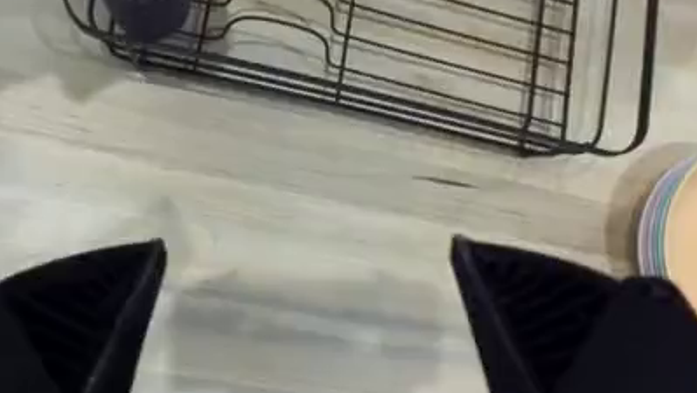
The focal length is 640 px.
Quick one: depth of the point at (434, 351)?

about 50.1cm

Quick check: how far is the point at (434, 351) from the point at (538, 152)?

about 18.3cm

Give me the range from the camera to the point at (294, 254).

about 48.2cm

What distance is there between the point at (245, 2) and the point at (250, 65)?

about 6.4cm

What's the z-distance of the point at (538, 152) from the camera?

about 53.5cm

